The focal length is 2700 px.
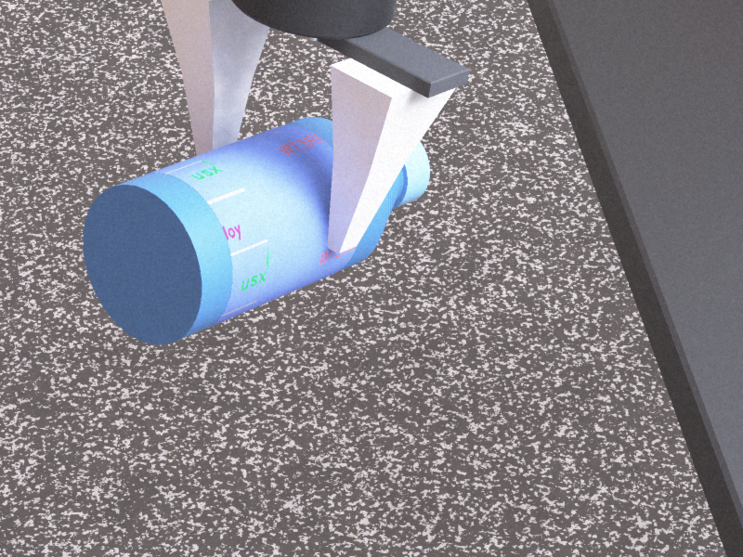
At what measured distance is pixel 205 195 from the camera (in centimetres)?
91.2

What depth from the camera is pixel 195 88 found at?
96.2 cm

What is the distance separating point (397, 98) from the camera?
0.891 metres

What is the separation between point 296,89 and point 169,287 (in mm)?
2009

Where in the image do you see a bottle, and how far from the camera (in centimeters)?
(226, 231), 90.9 centimeters

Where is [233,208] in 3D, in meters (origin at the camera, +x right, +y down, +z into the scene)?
(-0.047, -0.024, 0.915)

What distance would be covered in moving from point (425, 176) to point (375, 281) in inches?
64.36

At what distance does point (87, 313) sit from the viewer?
2591 mm

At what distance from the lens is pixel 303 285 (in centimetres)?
95.7

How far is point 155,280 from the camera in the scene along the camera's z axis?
0.915 meters

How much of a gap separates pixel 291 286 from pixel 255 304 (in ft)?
0.053

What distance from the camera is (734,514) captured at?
0.982m

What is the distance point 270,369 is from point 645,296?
4.744ft

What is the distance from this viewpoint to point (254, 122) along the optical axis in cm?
285.9

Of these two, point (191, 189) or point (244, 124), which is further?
point (244, 124)

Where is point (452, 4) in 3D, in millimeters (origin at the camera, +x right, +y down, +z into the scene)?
(92, -311, 3057)

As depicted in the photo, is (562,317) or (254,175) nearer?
(254,175)

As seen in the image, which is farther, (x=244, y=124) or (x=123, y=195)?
(x=244, y=124)
